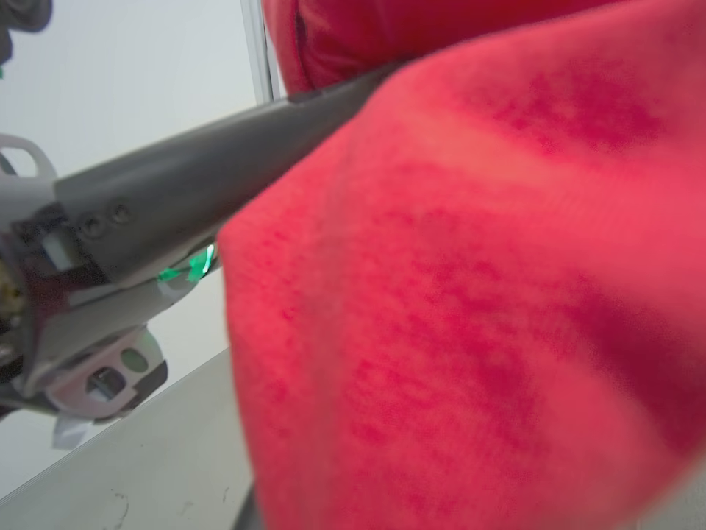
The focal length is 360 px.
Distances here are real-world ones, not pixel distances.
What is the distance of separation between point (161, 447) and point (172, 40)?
0.814 metres

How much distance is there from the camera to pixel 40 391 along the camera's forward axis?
0.083 m

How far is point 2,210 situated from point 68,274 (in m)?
0.017

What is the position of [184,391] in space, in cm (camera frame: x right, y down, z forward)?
(-39.1, 29.5, 82.8)

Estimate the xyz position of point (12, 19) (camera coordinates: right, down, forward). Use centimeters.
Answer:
(-9.6, -6.9, 9.4)

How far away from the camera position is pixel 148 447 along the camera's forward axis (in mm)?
716

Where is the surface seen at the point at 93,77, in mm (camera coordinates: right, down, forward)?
(-432, -312, 582)

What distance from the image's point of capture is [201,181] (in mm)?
84

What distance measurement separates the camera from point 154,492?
644 mm

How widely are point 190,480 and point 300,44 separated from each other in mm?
796

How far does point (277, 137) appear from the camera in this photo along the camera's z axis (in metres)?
0.086

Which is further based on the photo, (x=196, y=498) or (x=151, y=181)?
(x=196, y=498)

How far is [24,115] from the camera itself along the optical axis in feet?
1.706

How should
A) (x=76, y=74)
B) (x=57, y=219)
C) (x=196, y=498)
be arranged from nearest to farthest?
1. (x=57, y=219)
2. (x=76, y=74)
3. (x=196, y=498)

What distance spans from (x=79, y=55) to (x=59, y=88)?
6.2 centimetres

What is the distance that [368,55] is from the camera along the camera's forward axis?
0.083m

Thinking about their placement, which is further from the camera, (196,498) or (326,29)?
(196,498)

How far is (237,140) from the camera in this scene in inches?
3.31

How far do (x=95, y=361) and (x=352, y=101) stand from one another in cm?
9.7

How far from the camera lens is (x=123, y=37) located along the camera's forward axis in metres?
0.609

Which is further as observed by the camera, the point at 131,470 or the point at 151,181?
the point at 131,470

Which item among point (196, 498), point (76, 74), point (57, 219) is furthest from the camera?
point (196, 498)
